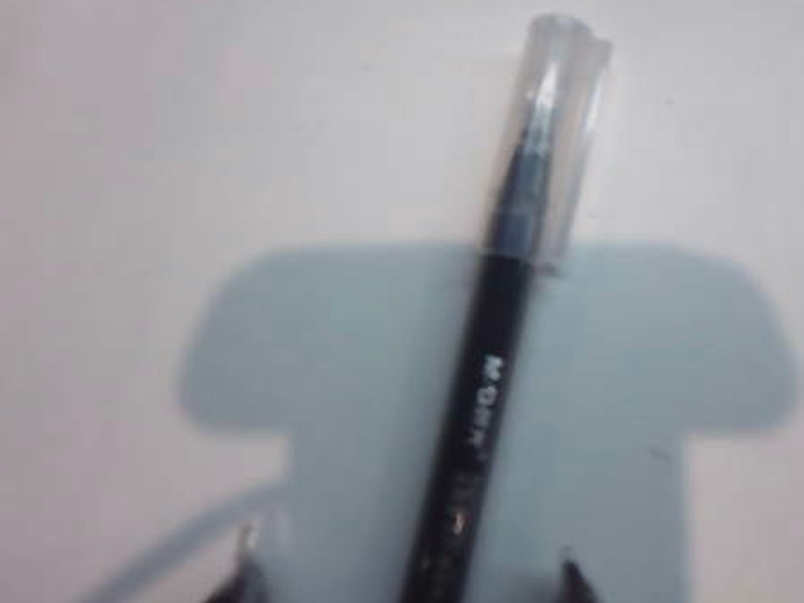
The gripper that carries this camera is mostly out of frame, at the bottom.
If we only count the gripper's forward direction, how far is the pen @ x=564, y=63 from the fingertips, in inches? 2 inches
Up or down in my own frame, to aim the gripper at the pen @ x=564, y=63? up
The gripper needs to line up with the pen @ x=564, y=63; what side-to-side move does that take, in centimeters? 2 centimeters right
